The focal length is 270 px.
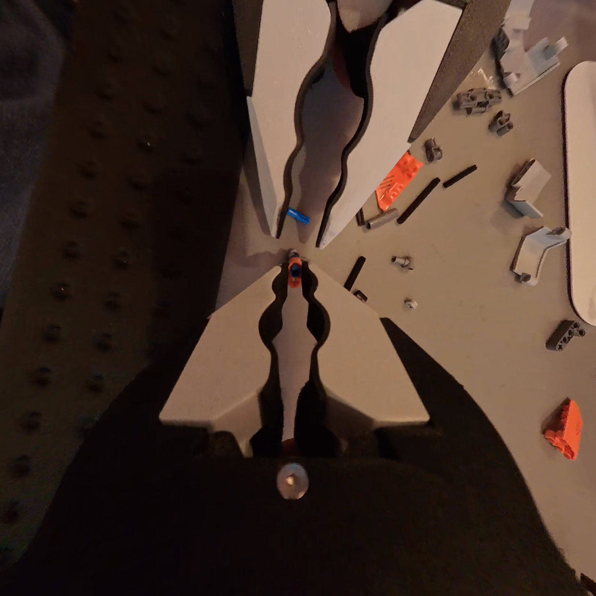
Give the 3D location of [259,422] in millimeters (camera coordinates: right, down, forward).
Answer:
(-10, 33, 73)

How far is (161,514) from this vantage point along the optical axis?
0.150ft

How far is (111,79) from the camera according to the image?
142mm

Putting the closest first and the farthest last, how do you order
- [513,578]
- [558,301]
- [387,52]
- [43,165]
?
[513,578] < [387,52] < [43,165] < [558,301]

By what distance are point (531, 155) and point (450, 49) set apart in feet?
0.62

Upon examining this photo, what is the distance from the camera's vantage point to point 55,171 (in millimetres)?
137

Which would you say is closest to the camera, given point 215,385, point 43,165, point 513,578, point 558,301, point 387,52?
point 513,578

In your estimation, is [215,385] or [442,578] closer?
[442,578]

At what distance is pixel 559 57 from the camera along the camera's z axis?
231mm

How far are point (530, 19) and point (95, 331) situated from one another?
1.239ft

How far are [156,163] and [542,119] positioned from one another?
0.989 feet

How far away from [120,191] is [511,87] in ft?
0.96

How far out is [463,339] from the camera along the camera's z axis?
0.21 meters

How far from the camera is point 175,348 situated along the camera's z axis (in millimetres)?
82

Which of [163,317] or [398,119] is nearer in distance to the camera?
[398,119]

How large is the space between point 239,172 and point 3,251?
14.0cm

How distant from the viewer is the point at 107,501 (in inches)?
1.98

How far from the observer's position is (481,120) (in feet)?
0.71

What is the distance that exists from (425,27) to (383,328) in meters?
0.11

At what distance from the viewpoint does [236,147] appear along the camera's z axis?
0.530 ft

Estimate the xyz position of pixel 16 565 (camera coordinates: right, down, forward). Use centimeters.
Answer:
(-13.5, 12.8, 13.3)

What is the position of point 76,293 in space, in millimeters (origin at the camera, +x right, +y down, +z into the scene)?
(-113, -2, 139)
